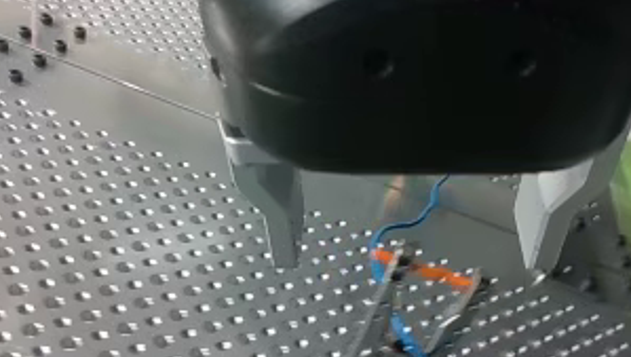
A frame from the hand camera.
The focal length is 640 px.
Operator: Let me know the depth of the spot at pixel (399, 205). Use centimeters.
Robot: 50.4 centimeters
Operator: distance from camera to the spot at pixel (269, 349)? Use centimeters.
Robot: 36.1 centimeters
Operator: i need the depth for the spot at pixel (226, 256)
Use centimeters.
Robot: 40.9 centimeters
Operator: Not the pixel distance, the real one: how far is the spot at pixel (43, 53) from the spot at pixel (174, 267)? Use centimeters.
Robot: 24.3 centimeters
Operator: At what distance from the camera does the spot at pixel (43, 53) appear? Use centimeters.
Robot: 53.2 centimeters
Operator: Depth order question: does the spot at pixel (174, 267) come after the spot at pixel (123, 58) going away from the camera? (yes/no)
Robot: no
